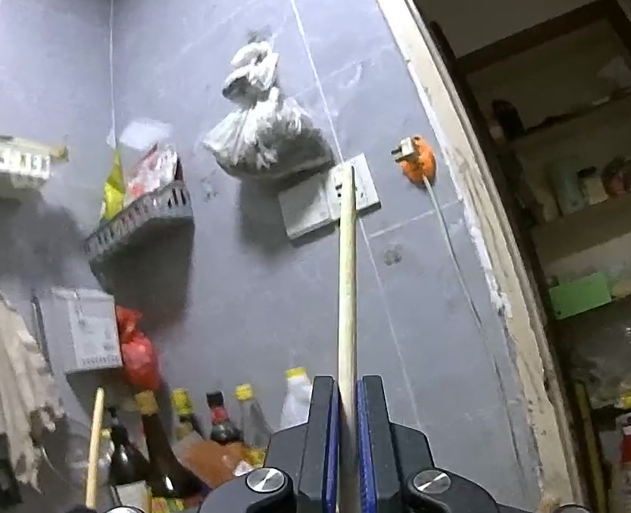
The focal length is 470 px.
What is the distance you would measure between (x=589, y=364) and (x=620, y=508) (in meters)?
0.590

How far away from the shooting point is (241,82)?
75.8 centimetres

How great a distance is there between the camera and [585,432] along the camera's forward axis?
4.025ft

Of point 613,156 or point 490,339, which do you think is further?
point 613,156

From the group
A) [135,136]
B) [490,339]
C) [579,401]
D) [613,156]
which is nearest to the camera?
[490,339]

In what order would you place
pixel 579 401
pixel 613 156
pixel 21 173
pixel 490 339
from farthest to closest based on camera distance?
pixel 613 156
pixel 579 401
pixel 21 173
pixel 490 339

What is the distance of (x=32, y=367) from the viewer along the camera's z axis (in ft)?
2.303

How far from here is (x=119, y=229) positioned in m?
0.869

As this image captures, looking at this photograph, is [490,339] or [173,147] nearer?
[490,339]

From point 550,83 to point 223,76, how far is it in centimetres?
151.4

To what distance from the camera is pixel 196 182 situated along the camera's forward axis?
0.921 metres

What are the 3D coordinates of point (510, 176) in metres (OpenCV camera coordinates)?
(0.783, -0.325, 1.742)

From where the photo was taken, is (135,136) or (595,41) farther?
(595,41)

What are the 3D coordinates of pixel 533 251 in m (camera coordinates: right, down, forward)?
(0.702, -0.020, 1.389)

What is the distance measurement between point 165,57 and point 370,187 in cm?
67.0

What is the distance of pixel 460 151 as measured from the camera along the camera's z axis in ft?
2.175

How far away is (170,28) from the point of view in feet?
3.393

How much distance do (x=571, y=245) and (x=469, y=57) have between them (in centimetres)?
94.2

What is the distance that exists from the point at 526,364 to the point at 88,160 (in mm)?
1017

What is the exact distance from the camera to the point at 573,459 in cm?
56.7

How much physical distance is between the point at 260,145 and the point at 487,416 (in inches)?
21.17

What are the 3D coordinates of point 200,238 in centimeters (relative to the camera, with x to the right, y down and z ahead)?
(-22.8, -3.6, 90.2)

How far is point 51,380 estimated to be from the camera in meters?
0.742
